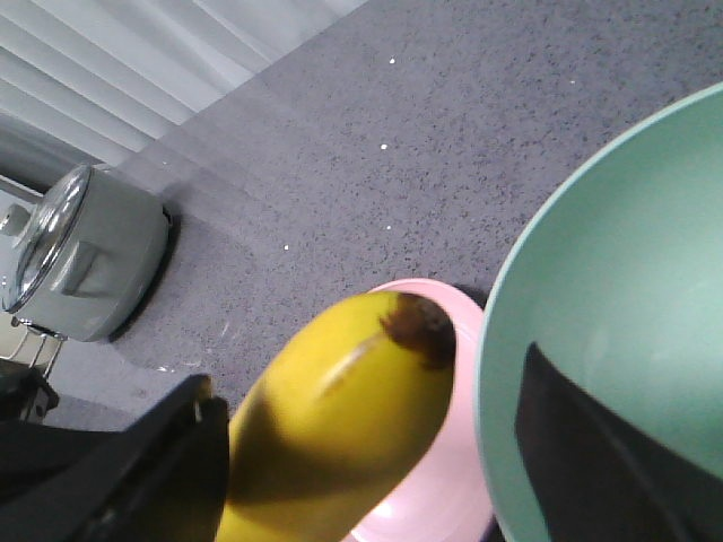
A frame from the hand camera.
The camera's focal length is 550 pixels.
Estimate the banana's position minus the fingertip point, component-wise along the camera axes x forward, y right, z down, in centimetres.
[-1.4, -0.5, -0.4]

